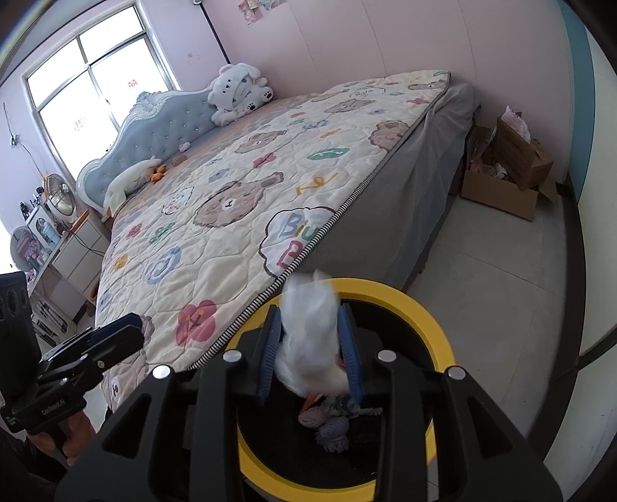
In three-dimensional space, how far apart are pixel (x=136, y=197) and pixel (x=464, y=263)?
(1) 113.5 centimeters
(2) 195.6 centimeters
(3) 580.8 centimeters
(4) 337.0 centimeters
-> 2
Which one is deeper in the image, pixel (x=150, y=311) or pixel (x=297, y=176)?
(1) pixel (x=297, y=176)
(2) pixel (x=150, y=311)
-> 1
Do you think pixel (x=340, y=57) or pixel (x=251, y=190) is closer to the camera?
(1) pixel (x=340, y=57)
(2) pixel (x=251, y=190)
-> 2
